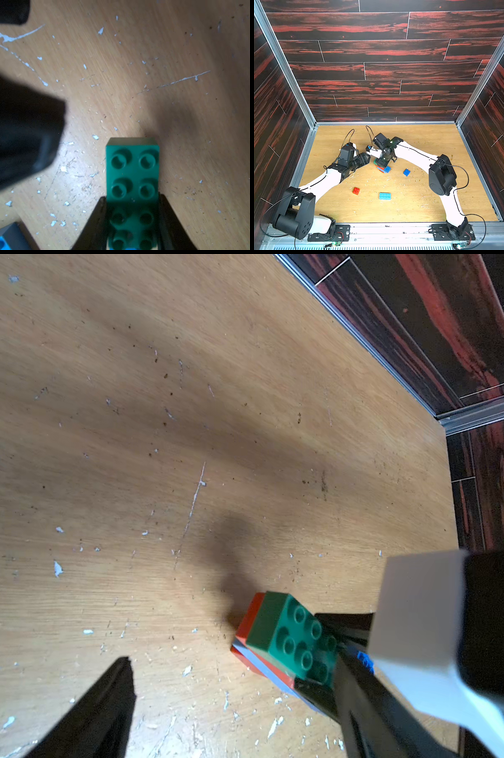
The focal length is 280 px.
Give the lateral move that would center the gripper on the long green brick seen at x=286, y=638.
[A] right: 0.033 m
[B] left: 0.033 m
A
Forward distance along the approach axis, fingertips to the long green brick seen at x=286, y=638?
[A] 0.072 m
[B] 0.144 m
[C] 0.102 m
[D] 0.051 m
D
